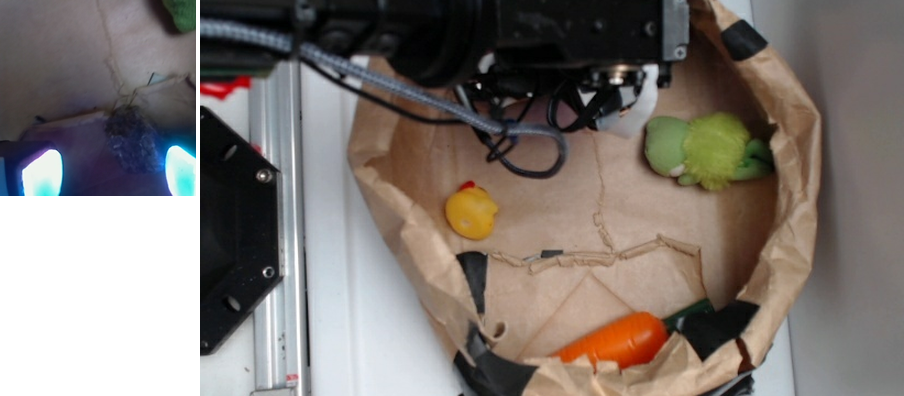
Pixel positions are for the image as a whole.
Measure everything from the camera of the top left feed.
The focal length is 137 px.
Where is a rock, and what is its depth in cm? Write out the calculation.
Pixel: (134, 138)
Opposite edges: (113, 113), (154, 171)
Apparent span = √((154 − 113)² + (171 − 113)²) = 71 px
True span ≈ 3.9 cm
Distance = focal length × true span / apparent span = 137 × 3.9 / 71 = 7.5 cm
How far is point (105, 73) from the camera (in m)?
0.084
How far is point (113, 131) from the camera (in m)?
0.075
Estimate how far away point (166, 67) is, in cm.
8.3
